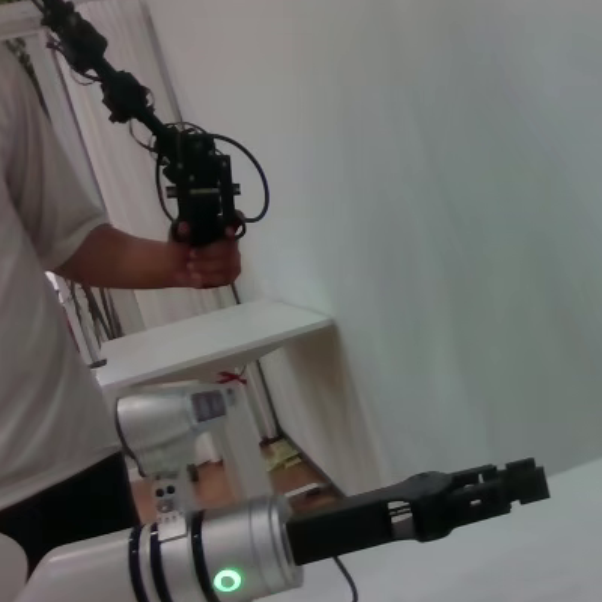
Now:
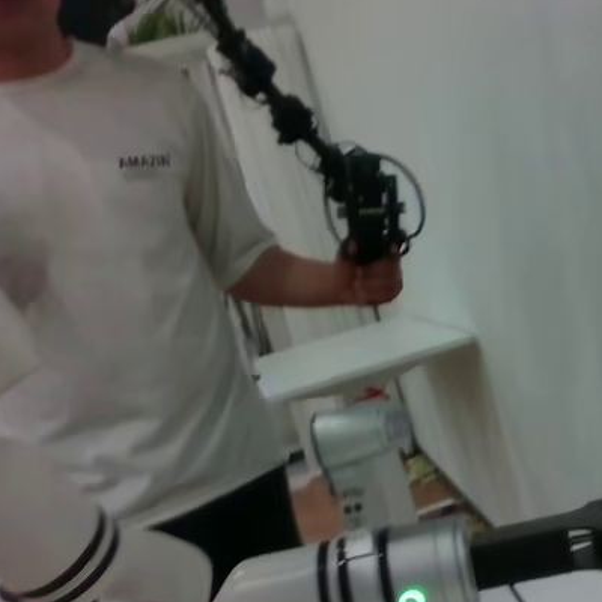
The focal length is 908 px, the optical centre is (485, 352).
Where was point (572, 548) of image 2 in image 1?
[393, 520]
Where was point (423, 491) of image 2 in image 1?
[287, 476]
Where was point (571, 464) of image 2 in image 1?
[427, 445]
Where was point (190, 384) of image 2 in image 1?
[16, 369]
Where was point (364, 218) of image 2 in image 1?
[196, 199]
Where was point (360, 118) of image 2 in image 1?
[213, 93]
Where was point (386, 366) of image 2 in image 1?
[239, 350]
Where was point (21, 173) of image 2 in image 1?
out of view
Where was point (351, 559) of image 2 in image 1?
[163, 541]
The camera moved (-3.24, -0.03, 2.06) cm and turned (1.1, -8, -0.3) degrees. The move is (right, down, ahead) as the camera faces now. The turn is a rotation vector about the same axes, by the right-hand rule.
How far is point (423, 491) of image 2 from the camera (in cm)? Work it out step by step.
In image 1: (287, 476)
Lens distortion: small
Without the rotation = (287, 476) rotated by (-1.1, 8, 0.3) degrees = (416, 490)
Parallax in x = 416 − 423 = -7 px, too small to triangulate
Estimated depth ≈ 327.9 cm
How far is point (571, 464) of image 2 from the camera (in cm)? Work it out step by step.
In image 1: (427, 445)
Lens distortion: small
Without the rotation = (427, 445) rotated by (-1.1, 8, 0.3) degrees = (553, 463)
Parallax in x = 553 − 571 = -18 px
Pixels from centre = 553 − 485 = 68 px
Depth = (focal length × move right − pixels from centre × move ahead) / parallax = (908 × (-3.24) − 68 × 2.06) / (-18) = (-2941.92 − 140.08) / (-18) = -3082 / (-18) = 171.2 cm
